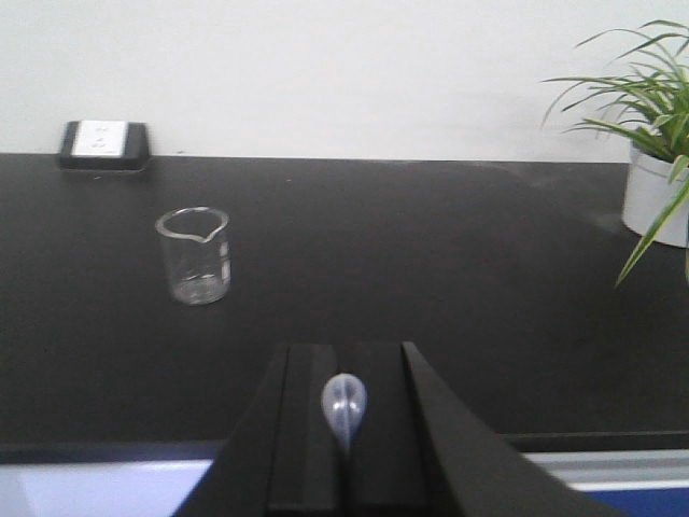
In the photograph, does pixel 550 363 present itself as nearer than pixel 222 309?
Yes

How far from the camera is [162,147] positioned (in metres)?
1.059

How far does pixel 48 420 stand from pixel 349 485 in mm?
475

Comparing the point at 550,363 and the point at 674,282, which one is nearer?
the point at 550,363

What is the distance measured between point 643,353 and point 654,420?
0.332 feet

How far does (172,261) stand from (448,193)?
0.534 m

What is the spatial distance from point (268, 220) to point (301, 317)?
26.1cm

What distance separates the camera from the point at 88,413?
0.472 meters

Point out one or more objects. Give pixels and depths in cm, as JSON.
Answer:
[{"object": "pale translucent pipette", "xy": [345, 407], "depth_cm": 9.4}]

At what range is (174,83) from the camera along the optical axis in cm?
100.1

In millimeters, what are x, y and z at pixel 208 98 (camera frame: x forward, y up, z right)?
(1020, 275, -258)

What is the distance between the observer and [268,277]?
679 millimetres

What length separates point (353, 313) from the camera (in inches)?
24.17

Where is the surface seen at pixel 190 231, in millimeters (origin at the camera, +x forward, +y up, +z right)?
(623, 13, -179)

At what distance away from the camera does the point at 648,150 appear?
32.20 inches

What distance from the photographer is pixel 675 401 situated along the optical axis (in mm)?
510

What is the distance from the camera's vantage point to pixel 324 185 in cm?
96.0

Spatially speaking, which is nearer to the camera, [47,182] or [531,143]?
[47,182]
